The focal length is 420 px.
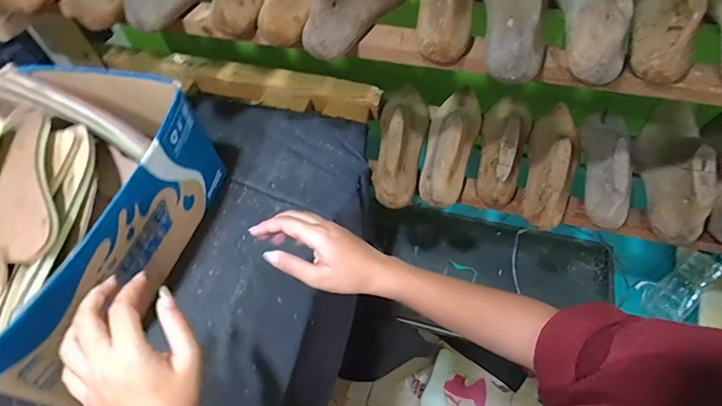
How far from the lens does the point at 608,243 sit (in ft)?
2.787

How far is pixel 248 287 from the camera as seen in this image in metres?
0.535

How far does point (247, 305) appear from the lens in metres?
0.521

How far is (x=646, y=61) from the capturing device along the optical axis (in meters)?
0.411

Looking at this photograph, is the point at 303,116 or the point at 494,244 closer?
the point at 303,116

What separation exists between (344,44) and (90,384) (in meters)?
0.378

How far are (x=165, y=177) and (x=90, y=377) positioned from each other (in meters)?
0.241

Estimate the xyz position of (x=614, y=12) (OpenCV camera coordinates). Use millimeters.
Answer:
(229, -172, 379)

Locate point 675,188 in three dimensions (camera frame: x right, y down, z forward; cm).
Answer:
(41.5, -1.9, 55.5)

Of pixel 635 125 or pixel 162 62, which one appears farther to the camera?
pixel 162 62

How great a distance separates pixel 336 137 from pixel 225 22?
25.3cm

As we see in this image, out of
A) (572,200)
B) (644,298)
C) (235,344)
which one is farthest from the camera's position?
(644,298)

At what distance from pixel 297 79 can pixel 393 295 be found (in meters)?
0.468

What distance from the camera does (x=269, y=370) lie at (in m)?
0.482

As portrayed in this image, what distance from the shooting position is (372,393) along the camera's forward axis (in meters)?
1.301

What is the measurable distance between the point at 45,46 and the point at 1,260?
1.765ft

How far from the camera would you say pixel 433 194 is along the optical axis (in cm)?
59.5

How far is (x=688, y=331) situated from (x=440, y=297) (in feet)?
0.627

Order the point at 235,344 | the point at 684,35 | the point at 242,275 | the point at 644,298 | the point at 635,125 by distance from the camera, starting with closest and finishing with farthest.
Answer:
the point at 684,35 → the point at 235,344 → the point at 242,275 → the point at 635,125 → the point at 644,298

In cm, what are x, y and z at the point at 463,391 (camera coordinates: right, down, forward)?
(30.5, 56.2, 125.5)

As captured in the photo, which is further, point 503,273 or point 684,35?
point 503,273

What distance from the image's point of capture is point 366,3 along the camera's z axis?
46.0 centimetres

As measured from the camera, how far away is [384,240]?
2.796 ft
